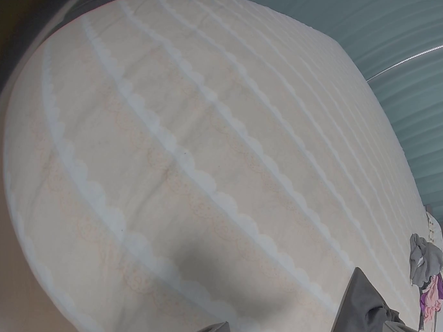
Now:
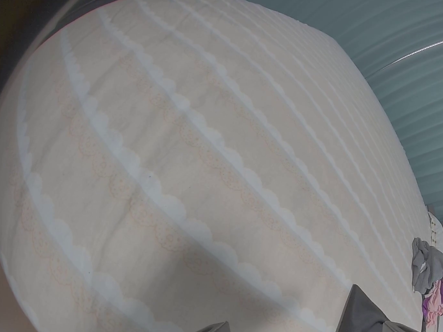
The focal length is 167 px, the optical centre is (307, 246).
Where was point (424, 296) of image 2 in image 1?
[422, 290]
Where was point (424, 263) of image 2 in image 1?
[422, 257]
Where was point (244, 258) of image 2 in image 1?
[263, 230]
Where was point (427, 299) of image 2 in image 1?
[424, 294]
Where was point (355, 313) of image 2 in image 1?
[356, 295]
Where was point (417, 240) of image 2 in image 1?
[414, 235]
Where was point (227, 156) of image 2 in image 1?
[250, 143]
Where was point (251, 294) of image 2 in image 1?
[269, 262]
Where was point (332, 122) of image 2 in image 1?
[337, 121]
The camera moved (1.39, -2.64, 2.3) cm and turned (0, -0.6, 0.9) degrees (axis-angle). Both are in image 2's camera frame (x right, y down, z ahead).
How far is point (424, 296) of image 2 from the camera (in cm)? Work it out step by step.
Same point in image 1: (422, 290)
Lens distortion: too large to triangulate
Depth ≈ 67.2 cm
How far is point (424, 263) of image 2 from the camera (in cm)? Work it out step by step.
Same point in image 1: (422, 257)
Lens distortion: too large to triangulate
Depth ≈ 55.8 cm
